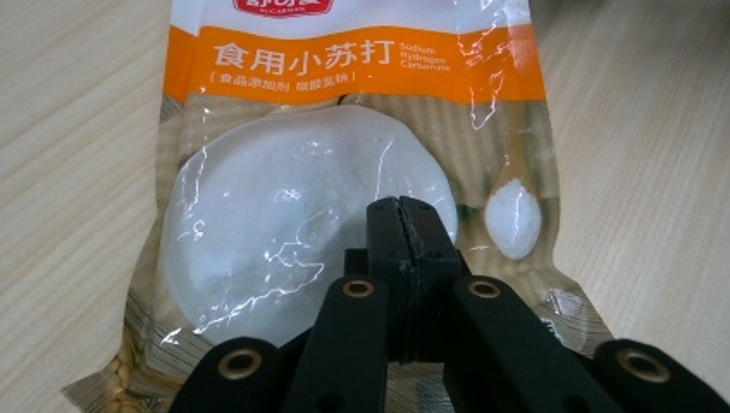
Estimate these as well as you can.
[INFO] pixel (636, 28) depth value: 18.3 cm
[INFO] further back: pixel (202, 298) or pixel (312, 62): pixel (312, 62)
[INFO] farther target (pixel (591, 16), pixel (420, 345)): pixel (591, 16)
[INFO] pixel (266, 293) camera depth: 10.5 cm
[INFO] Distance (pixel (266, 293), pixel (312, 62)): 9.4 cm
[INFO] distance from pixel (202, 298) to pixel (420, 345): 6.4 cm
